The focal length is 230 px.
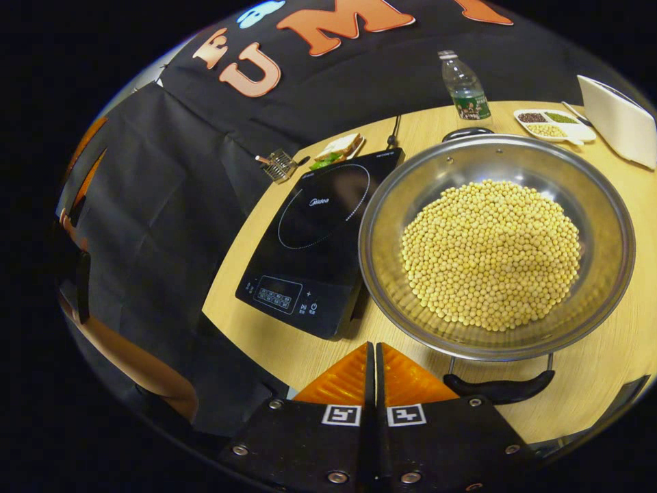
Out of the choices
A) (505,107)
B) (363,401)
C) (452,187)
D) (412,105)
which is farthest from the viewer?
(412,105)

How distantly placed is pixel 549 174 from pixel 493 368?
9.87 inches

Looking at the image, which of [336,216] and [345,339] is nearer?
[345,339]

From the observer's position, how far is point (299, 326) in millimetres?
251

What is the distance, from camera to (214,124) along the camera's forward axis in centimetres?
75.5

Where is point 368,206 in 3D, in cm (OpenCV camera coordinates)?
(4.5, -5.3, 24.6)

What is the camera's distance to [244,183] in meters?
1.058

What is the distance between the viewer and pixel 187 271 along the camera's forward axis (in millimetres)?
843

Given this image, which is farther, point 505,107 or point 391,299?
point 505,107

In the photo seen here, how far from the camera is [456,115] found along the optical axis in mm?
412

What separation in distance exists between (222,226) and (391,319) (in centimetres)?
104.5

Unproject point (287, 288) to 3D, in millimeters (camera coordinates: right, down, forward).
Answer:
(-60, 67, 305)

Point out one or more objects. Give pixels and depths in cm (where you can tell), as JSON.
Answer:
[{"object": "wire utensil", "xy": [279, 164]}, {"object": "water bottle", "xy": [466, 89]}, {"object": "black induction cooktop", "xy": [320, 233], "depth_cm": 33.2}, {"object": "sandwich plate", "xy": [339, 147], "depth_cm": 51.2}, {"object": "white appliance", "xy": [618, 122]}, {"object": "wide steel pot", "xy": [393, 205], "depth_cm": 24.9}]

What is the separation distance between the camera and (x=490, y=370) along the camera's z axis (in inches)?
5.15

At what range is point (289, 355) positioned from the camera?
28.7 centimetres

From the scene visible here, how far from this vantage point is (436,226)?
0.765ft

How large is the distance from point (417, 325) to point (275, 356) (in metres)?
0.251

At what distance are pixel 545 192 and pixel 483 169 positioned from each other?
0.089 m
